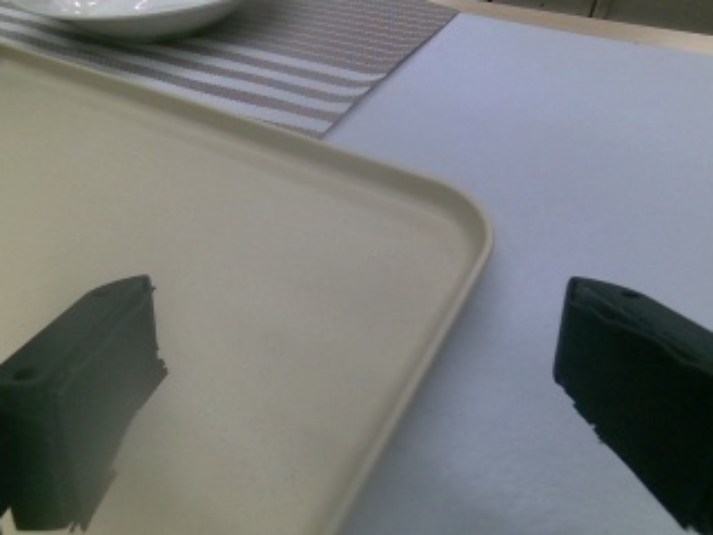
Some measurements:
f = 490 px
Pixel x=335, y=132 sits 253 mm from the camera.
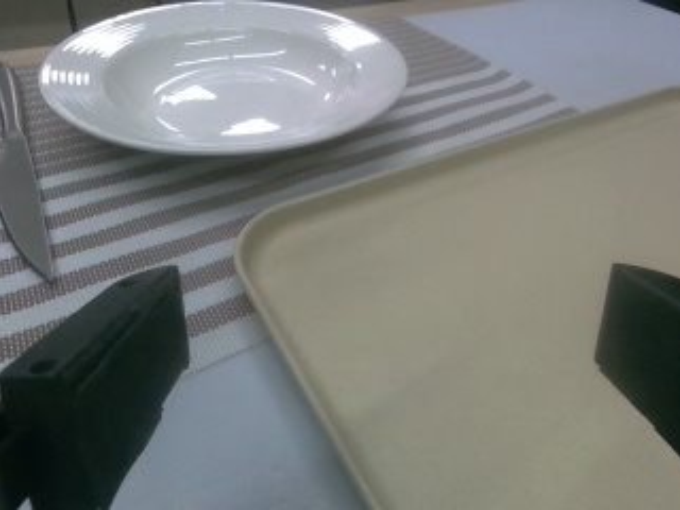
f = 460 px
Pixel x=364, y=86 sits 284 mm from the camera.
